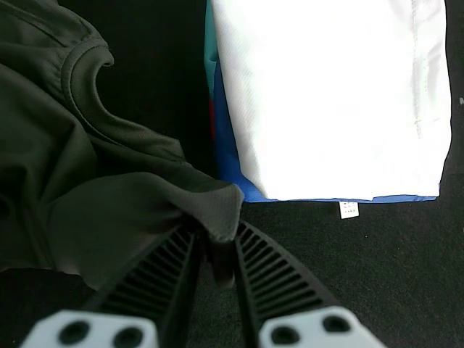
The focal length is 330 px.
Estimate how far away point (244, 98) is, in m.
0.202
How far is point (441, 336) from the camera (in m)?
0.262
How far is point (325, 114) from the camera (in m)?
0.209
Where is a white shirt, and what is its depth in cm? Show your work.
Location: (325, 94)
Endpoints: (214, 101), (451, 101)
Apparent size = 451 - 214 = 237 px
Real size ~ 15.8 cm
Depth = focal length * real size / apparent size = 330 * 15.8 / 237 = 22.0 cm
